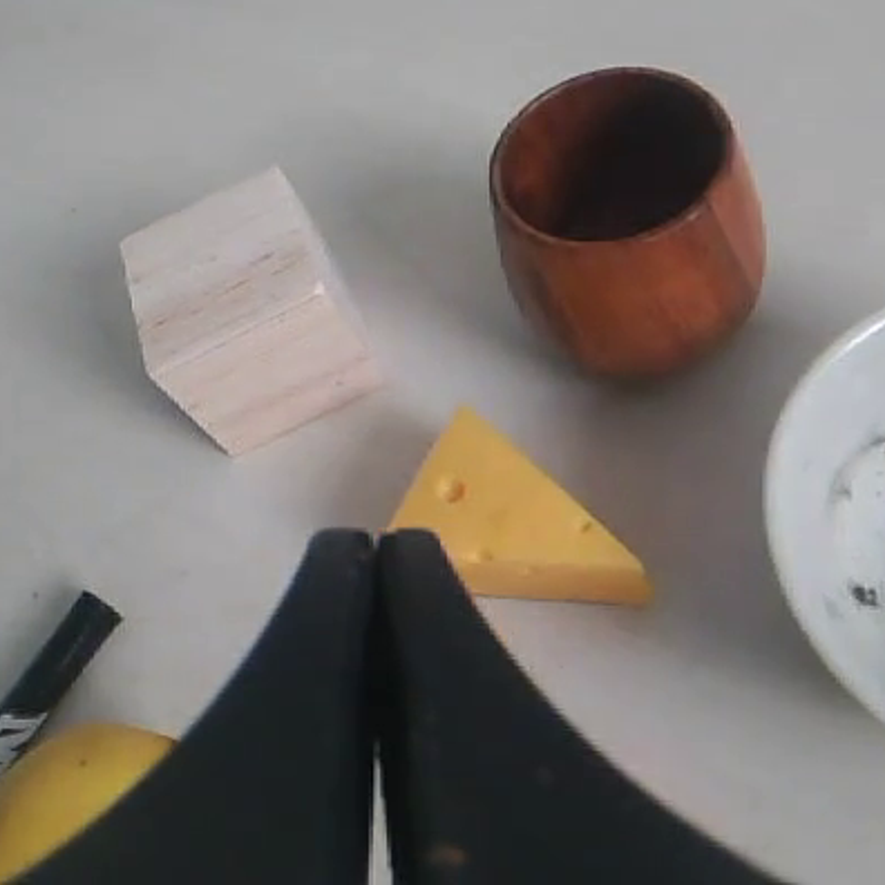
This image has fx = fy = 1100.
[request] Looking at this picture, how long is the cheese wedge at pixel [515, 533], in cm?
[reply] 6.4
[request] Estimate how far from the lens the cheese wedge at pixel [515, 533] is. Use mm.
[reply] 305
